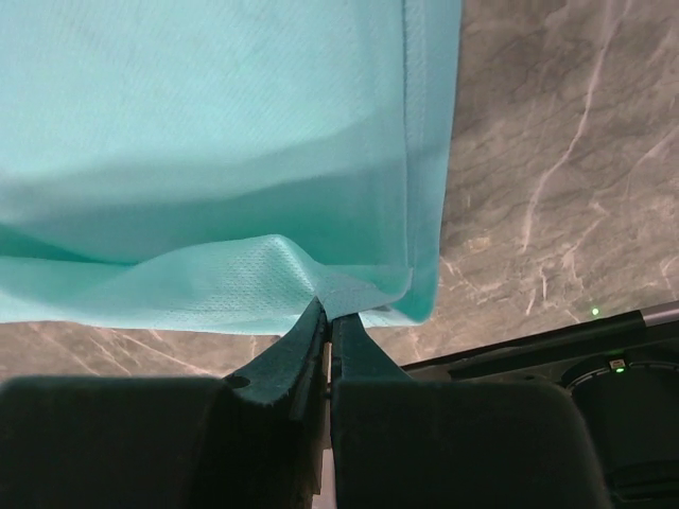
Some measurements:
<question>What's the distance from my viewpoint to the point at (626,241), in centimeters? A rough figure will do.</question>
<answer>I'd estimate 18 cm.</answer>
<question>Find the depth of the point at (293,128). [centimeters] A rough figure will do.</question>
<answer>Close to 14 cm.</answer>
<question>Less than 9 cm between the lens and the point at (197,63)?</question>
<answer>no</answer>
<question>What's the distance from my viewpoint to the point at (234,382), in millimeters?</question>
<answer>About 74 mm.</answer>
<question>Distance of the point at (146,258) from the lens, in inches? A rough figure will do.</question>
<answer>8 in from the camera.</answer>
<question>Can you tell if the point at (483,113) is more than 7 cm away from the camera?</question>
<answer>yes</answer>
